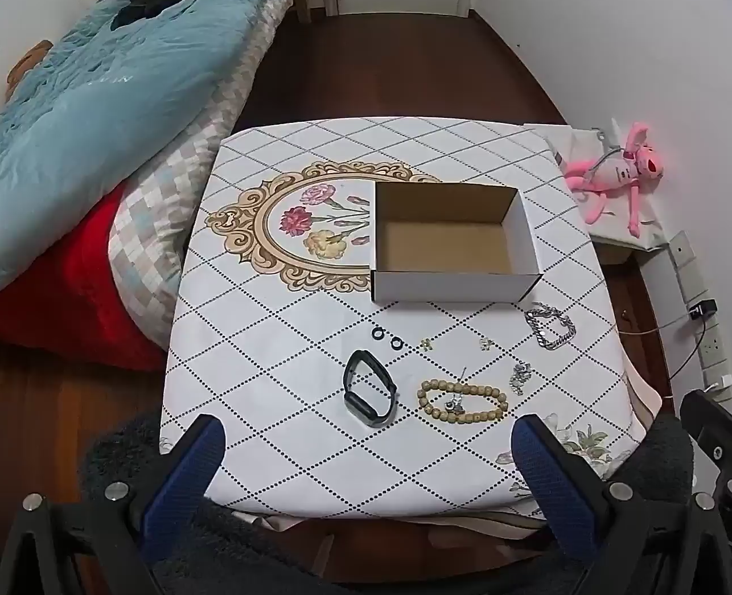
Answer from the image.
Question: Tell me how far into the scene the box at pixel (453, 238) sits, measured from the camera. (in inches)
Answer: roughly 16.7 in

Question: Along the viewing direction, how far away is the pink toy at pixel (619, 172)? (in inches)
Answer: roughly 28.4 in

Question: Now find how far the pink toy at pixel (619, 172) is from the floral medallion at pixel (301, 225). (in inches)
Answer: roughly 33.6 in

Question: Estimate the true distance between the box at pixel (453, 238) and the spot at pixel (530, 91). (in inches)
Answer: roughly 55.2 in

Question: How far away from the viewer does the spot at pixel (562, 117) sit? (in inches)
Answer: roughly 43.6 in

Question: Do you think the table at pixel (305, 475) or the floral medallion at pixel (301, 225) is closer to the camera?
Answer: the table

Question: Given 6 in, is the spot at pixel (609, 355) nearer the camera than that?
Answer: no

